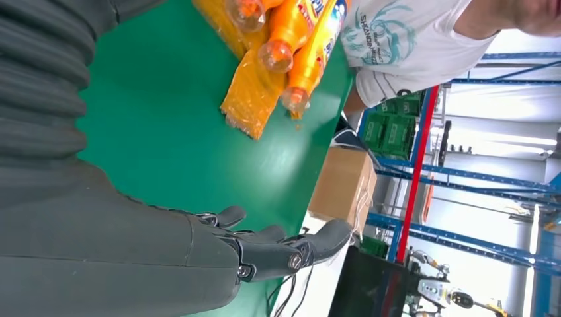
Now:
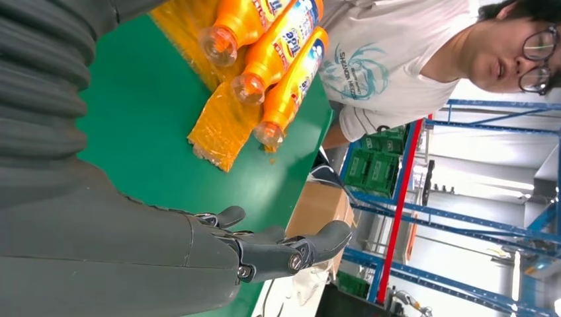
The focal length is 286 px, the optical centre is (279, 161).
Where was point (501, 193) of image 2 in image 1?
[522, 150]
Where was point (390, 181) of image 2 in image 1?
[407, 143]
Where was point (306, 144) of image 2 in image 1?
[328, 110]
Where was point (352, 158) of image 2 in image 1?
[368, 122]
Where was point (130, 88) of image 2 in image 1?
[165, 60]
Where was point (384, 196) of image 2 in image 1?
[401, 159]
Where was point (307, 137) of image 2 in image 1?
[329, 103]
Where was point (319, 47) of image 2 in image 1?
[341, 6]
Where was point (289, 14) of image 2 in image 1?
out of view
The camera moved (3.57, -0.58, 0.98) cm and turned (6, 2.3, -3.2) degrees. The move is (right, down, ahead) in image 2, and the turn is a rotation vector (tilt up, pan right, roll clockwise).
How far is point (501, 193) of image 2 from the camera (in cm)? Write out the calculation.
Match in image 1: (522, 150)
Lens distortion: small
With the camera's turn undone = (522, 150) rotated by (-6, -2.3, 3.2) degrees = (503, 193)
Parallax in x = 503 - 501 = 2 px, too small to triangulate
Depth: about 505.6 cm
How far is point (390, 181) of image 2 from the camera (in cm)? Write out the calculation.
Match in image 1: (407, 143)
Lens distortion: small
With the camera's turn undone = (407, 143) rotated by (-6, -2.3, 3.2) degrees = (393, 180)
Parallax in x = 393 - 390 = 3 px, too small to triangulate
Depth: about 249.6 cm
